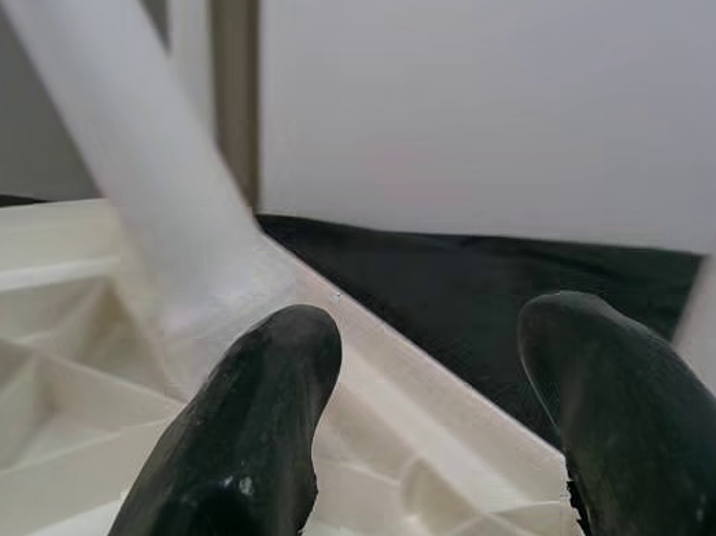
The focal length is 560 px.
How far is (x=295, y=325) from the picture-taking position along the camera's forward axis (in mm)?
88

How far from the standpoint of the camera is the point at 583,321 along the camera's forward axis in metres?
0.084

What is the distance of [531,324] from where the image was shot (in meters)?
0.100

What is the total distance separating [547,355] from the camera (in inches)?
3.55

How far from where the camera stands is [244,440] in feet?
0.209

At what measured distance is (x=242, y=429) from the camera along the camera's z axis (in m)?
0.064

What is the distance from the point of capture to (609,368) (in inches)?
2.81

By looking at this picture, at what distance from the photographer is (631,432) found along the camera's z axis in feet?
0.214

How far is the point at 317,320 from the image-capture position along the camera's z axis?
97 mm
